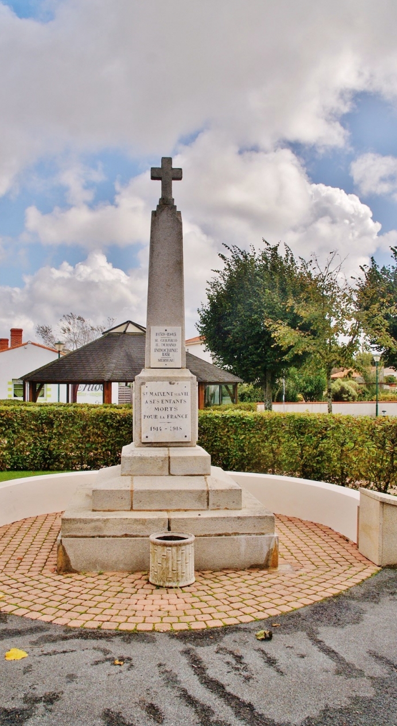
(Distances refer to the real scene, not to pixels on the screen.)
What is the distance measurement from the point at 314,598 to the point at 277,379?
34.5 m

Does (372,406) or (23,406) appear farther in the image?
(372,406)

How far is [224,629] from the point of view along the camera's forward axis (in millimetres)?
3575

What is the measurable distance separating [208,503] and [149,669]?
2.41m

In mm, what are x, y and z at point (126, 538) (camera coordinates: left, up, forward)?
(721, -1760, 4921)

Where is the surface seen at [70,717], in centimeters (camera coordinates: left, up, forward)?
(65, -181, 251)

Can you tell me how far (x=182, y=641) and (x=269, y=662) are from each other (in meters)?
0.62

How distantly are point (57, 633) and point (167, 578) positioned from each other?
1.19 meters

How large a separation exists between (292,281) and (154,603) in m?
29.1

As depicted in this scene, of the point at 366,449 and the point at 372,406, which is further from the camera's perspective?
the point at 372,406

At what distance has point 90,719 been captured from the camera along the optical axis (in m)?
2.49

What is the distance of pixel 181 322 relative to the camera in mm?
6627

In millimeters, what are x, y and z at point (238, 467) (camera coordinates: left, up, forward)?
(-721, -1857, 8771)

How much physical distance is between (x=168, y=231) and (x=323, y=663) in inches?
211

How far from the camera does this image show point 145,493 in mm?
5315

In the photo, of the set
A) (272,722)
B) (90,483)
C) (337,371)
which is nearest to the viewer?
(272,722)

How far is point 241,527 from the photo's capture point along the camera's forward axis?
16.6ft

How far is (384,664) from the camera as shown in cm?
310

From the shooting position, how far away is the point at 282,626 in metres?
3.62

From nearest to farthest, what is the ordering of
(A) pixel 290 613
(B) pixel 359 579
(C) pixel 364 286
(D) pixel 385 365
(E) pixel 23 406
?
(A) pixel 290 613 → (B) pixel 359 579 → (E) pixel 23 406 → (C) pixel 364 286 → (D) pixel 385 365

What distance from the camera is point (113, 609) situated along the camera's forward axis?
3.92 meters

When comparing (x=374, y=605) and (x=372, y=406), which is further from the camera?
(x=372, y=406)

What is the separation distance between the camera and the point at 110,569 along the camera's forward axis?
4894 mm
